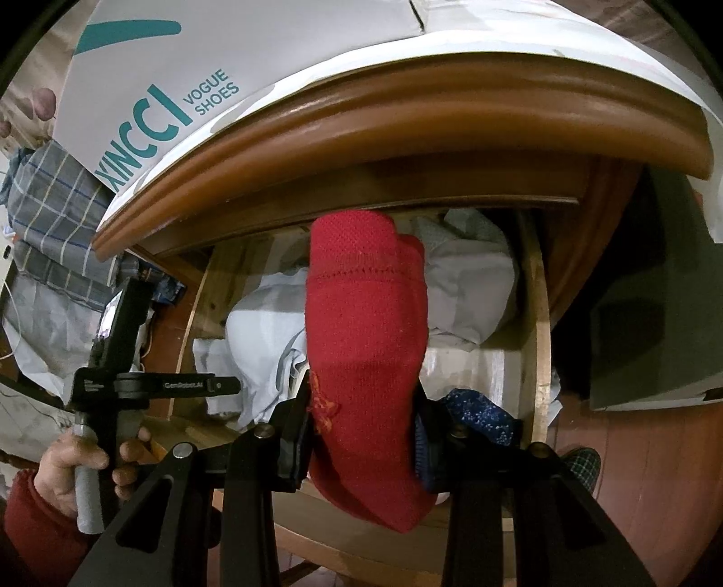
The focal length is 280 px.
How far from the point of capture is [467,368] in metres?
0.23

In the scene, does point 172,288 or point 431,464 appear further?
point 172,288

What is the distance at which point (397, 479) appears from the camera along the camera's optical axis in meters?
0.09

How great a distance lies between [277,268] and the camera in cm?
36.0

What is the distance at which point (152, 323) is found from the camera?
967 millimetres

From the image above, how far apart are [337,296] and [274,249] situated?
31.4 centimetres

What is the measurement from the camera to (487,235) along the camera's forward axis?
214 millimetres

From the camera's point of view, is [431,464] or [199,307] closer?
[431,464]

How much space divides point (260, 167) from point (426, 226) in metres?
0.19

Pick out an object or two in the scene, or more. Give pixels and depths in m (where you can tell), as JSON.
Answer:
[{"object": "blue patterned cloth", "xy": [479, 411], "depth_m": 0.184}, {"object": "white shoe box", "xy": [181, 68]}, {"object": "red knitted garment", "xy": [366, 316], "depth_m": 0.091}]

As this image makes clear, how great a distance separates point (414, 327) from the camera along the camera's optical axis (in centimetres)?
9.6

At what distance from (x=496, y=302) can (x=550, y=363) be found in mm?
69

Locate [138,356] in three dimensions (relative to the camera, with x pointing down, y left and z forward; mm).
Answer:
(205, 924, 883)

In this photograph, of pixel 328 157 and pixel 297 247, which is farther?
pixel 297 247

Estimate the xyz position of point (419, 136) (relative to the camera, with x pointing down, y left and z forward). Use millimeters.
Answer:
(-47, -17, 66)

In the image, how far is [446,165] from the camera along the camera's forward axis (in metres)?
0.11

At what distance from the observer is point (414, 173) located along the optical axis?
117mm

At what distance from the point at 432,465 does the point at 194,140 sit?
0.523ft
